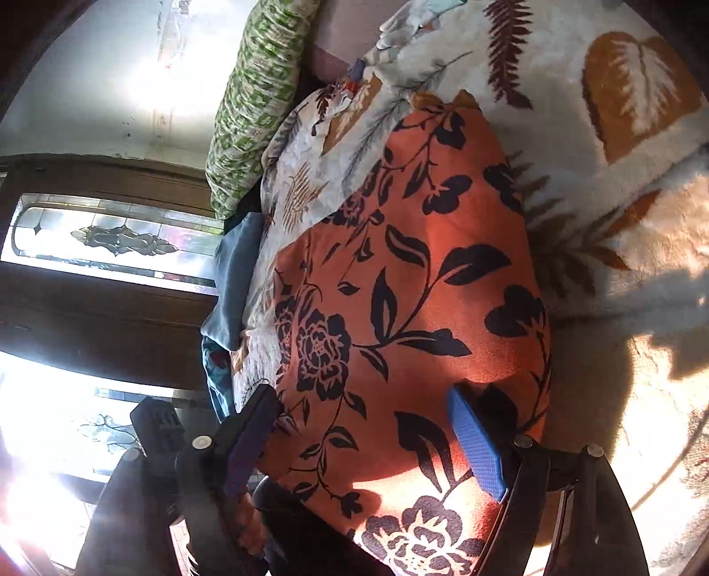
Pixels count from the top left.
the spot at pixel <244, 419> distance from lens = 83 millimeters
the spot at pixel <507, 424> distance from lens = 78 millimeters
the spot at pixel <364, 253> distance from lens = 169 millimeters
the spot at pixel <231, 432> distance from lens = 77 millimeters
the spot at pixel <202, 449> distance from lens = 67 millimeters
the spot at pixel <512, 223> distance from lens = 99 millimeters
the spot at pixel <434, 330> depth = 117 millimeters
